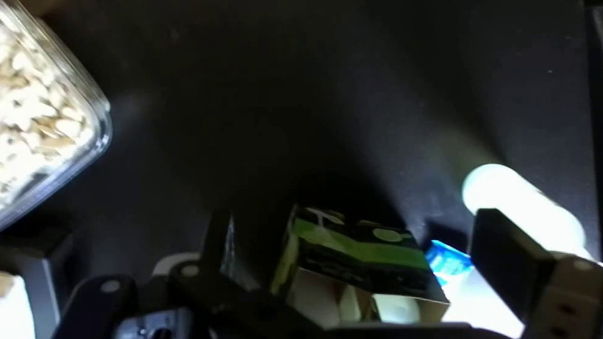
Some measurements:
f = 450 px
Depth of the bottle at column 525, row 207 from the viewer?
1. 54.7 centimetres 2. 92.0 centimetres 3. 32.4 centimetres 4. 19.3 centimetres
3.
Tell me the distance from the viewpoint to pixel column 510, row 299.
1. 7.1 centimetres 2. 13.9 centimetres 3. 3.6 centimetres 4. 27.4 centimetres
2.
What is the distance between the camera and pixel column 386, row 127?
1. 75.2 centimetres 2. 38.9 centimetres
2.
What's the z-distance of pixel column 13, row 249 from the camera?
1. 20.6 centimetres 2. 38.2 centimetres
2.
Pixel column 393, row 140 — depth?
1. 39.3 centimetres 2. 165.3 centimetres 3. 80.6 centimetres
1.
